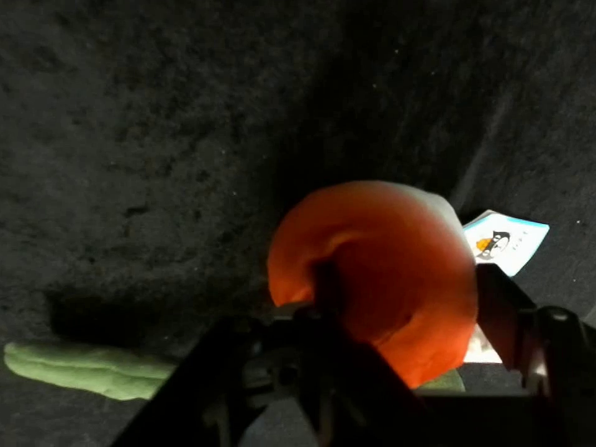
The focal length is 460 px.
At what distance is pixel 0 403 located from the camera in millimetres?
243

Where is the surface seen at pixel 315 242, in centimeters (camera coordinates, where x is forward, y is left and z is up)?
(15.9, -0.6, -0.7)

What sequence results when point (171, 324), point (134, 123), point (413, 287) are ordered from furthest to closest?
point (171, 324) > point (134, 123) > point (413, 287)

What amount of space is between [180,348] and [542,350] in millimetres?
186

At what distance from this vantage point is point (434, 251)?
5.78 inches

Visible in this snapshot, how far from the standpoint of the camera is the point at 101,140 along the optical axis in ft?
0.556

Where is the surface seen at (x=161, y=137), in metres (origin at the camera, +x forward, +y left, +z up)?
(0.171, 0.050, 0.032)

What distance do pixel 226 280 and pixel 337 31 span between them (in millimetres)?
120

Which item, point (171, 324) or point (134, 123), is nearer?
point (134, 123)

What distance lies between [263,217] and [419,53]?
91 mm

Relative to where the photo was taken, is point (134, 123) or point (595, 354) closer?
point (595, 354)

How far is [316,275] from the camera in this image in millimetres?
158

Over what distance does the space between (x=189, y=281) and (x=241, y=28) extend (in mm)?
114

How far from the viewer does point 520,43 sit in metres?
0.167

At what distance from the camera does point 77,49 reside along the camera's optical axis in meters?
0.151

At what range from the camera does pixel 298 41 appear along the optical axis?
0.516 ft

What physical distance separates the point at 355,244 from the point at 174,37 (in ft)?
0.298

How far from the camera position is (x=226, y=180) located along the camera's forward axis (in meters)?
0.186

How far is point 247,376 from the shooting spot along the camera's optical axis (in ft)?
0.350

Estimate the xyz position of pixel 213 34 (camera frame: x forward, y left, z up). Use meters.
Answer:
(0.153, 0.028, 0.063)

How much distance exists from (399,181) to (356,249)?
0.055 metres

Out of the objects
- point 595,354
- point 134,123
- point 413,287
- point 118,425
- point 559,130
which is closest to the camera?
point 595,354

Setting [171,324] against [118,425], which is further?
[118,425]
